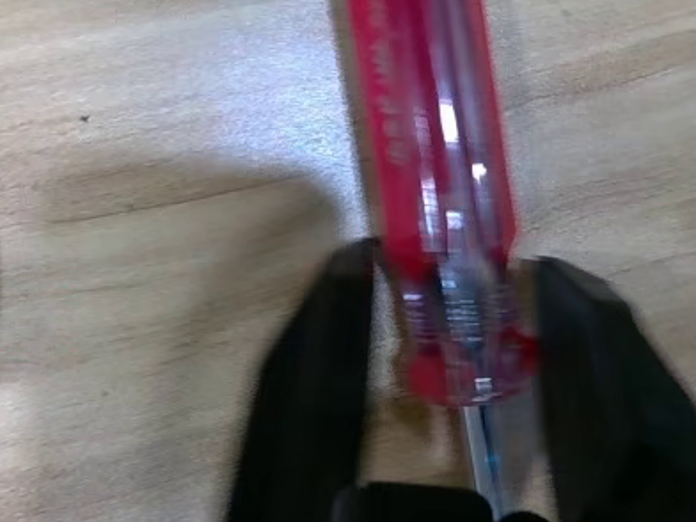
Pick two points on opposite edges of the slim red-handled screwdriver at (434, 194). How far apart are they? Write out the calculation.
Real span ~ 2.0 cm
Endpoints: (383, 202), (509, 184)
Span in pixels = sqrt((509 - 383)**2 + (202 - 184)**2) = 127 px
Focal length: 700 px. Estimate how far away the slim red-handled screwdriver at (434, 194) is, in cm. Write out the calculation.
Depth = focal length * real span / span in pixels = 700 * 2.0 / 127 = 11.0 cm
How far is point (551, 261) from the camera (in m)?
0.115
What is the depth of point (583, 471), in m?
0.089
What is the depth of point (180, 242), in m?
0.116
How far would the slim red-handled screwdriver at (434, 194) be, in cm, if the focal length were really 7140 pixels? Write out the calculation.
Depth = focal length * real span / span in pixels = 7140 * 2.0 / 127 = 112.4 cm
